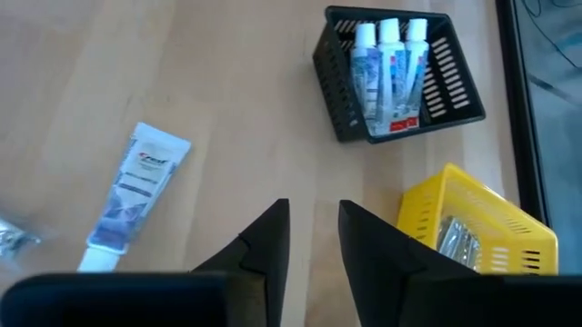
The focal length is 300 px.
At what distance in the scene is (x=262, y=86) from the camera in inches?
9.71

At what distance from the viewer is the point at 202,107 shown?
22.0 centimetres

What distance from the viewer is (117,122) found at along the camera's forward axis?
194mm

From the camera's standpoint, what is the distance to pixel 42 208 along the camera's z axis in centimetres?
16.7

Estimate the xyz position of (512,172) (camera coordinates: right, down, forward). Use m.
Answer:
(0.282, 0.013, 0.370)

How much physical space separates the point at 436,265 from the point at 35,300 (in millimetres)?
66

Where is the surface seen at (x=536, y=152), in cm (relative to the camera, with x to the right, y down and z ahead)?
(31.4, -1.2, 37.1)

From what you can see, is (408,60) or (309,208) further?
(408,60)

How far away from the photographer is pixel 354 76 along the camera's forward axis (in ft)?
0.841

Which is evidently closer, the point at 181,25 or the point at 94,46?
the point at 94,46

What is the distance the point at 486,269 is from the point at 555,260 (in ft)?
0.184

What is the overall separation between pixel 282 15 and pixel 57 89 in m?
0.189

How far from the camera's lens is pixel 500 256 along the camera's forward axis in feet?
0.977

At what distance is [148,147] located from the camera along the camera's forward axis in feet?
0.637

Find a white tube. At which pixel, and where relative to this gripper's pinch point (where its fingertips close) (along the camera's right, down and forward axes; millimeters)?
(132, 196), offset (-103, 2, 64)

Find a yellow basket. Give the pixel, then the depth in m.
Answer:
[477,226], 0.295 m

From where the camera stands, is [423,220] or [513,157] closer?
[423,220]

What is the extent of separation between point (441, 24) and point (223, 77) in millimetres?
226

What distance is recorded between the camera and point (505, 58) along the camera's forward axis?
0.425 metres

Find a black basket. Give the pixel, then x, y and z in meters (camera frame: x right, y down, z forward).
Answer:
(396, 69), at (0.095, -0.082, 0.261)
